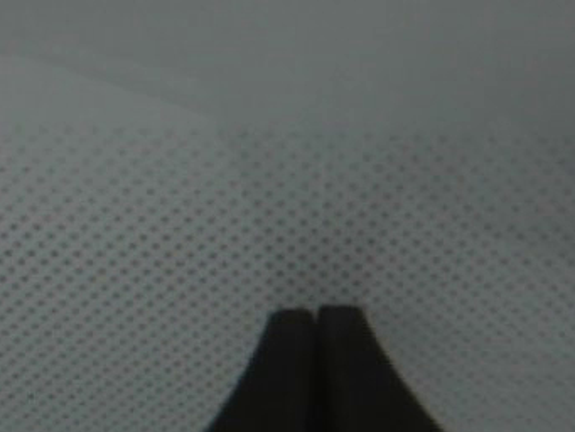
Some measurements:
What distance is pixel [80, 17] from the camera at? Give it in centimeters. approximately 12.8 cm
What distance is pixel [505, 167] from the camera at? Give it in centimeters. approximately 12.9 cm
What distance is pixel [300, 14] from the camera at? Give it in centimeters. approximately 12.4 cm
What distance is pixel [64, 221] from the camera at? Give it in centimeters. approximately 13.8 cm
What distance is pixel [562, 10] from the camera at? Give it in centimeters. approximately 12.1 cm
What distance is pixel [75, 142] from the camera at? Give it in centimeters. approximately 13.4 cm
